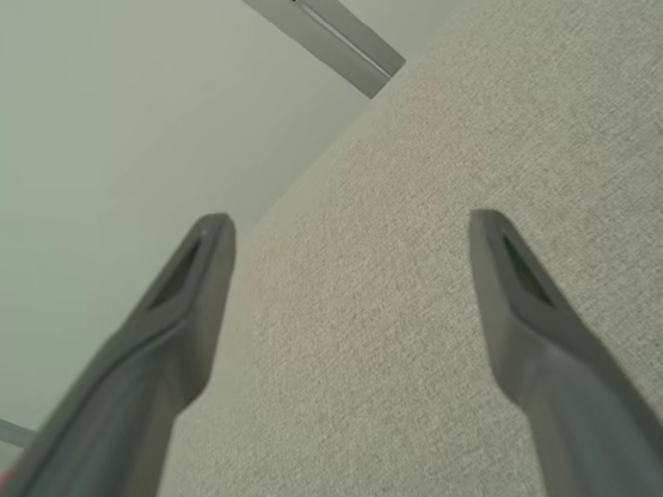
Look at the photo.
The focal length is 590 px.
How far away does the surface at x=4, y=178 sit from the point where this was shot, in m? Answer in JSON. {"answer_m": 0.762}
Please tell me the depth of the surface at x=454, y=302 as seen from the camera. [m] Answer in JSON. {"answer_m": 0.263}
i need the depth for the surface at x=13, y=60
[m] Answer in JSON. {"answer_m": 0.666}
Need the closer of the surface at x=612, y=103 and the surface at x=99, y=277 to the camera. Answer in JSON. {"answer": "surface at x=612, y=103"}
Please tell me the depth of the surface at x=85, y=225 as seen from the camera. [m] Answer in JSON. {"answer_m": 0.820}
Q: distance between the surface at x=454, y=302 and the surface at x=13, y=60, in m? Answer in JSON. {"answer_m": 0.638}
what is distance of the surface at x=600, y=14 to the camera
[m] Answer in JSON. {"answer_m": 0.276}
